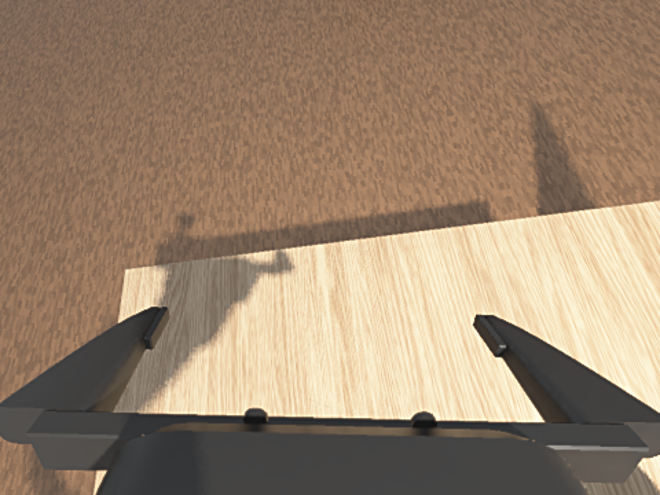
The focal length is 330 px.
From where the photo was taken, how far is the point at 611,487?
0.36 metres

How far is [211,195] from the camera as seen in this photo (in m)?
1.59

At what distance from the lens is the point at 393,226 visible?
58.75 inches

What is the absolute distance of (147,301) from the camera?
0.44m

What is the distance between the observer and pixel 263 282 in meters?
0.44

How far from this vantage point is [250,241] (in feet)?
4.89

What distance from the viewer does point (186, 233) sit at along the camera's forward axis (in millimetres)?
1519

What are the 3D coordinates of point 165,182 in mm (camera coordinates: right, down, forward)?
(-868, -341, 1633)

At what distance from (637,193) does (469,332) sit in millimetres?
1575

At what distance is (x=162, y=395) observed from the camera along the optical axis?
39.5 cm

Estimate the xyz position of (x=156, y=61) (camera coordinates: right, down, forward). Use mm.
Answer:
(-1140, -1212, 1984)

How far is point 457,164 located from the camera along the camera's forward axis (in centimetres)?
159.5

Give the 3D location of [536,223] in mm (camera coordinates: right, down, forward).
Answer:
(262, -32, 460)

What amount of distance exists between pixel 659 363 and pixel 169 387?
1.783 ft

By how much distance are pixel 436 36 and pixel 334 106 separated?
747mm
